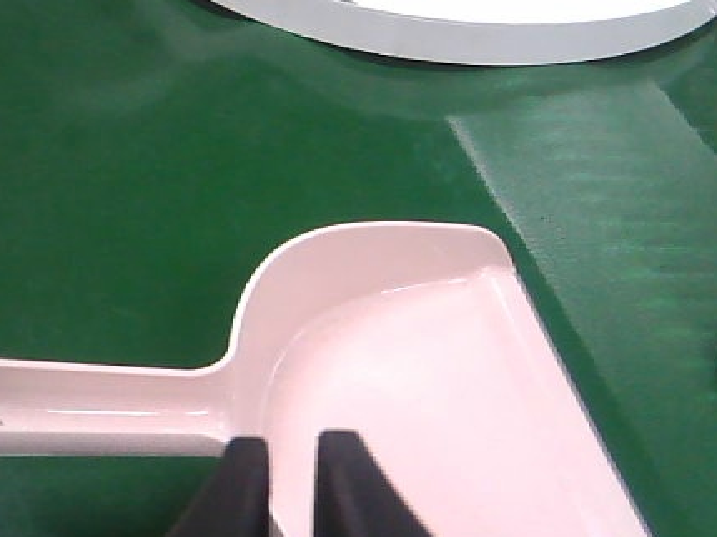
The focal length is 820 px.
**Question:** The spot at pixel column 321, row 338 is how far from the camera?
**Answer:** 0.376 m

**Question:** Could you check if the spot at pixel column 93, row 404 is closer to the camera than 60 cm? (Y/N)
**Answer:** Y

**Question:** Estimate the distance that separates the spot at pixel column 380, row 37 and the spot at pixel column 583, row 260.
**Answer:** 0.207 m

